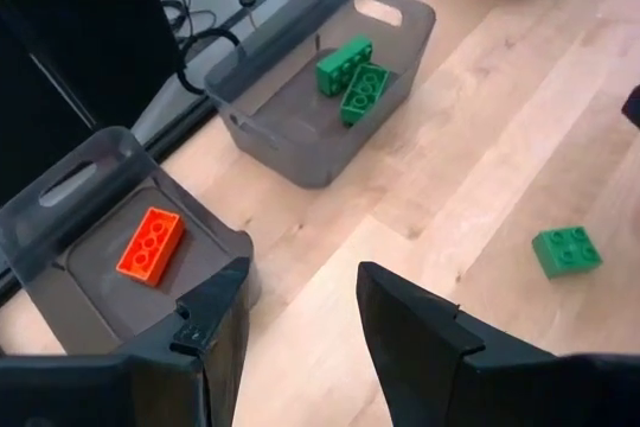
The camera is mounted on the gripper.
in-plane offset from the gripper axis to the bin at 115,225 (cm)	left by 16.5; down by 8.2
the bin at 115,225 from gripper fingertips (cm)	31.6
